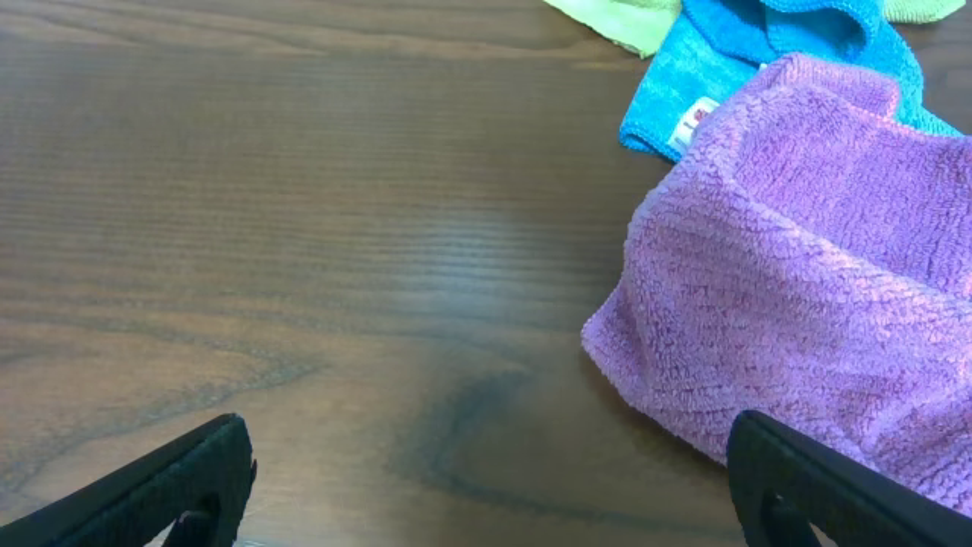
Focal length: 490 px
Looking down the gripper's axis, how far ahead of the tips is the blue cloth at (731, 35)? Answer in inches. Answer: Roughly 8.8in ahead of the tips.
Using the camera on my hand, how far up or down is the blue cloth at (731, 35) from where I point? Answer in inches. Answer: You need 3.0in up.
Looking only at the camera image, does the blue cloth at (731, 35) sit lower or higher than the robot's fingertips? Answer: The blue cloth at (731, 35) is higher in the camera image.
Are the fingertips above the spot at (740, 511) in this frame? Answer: Yes.
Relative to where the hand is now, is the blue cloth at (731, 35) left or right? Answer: Right, judging by the image.
